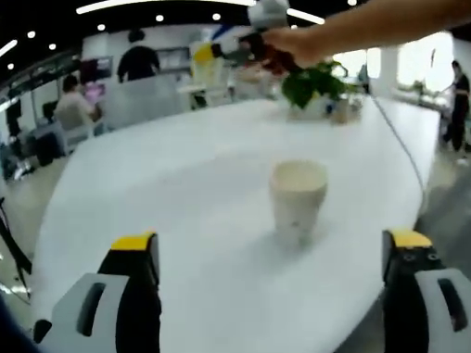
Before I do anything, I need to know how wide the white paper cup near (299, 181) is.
Approximately 5.8 centimeters.
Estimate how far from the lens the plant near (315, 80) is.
Approximately 76.2 centimeters.
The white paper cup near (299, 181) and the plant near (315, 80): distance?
Approximately 64.6 centimeters.
